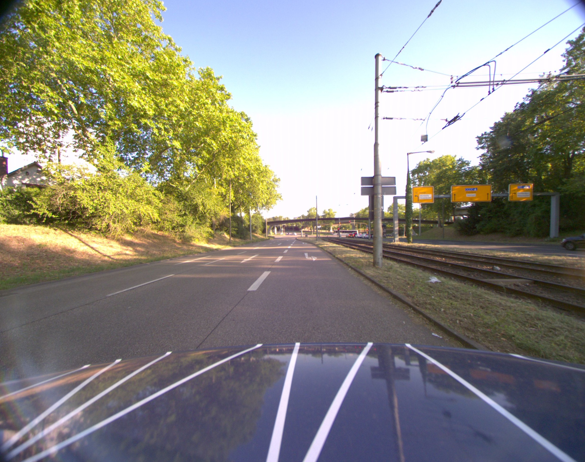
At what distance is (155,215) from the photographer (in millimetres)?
16217

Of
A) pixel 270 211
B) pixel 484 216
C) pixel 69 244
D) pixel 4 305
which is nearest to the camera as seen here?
pixel 4 305

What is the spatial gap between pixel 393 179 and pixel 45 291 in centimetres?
1294

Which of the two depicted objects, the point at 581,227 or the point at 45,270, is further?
the point at 581,227

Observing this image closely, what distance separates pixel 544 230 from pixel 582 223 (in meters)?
2.97

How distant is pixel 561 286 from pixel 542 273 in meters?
2.33

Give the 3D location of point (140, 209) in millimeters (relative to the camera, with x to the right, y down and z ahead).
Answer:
(-10555, -1503, 15245)

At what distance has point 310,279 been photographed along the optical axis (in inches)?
301

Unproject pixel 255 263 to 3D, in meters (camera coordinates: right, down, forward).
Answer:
(-2.11, 1.87, 12.16)

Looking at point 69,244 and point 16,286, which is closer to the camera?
point 16,286

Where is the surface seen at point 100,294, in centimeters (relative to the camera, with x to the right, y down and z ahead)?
(-595, 197, 676)

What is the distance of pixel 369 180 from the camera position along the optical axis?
8275 millimetres

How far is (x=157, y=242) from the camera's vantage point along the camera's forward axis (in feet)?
66.0

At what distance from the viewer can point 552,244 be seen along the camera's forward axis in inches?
899

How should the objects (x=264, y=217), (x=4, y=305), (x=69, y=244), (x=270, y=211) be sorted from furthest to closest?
(x=270, y=211) → (x=264, y=217) → (x=69, y=244) → (x=4, y=305)

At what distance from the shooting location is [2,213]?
15239mm

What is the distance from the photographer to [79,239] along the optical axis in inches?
563

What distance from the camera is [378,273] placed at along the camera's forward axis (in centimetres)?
752

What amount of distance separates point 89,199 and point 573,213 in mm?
49424

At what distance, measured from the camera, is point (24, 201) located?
1614 cm

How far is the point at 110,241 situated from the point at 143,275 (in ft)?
29.4

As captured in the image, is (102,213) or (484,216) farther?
(484,216)

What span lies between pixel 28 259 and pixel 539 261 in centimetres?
2379
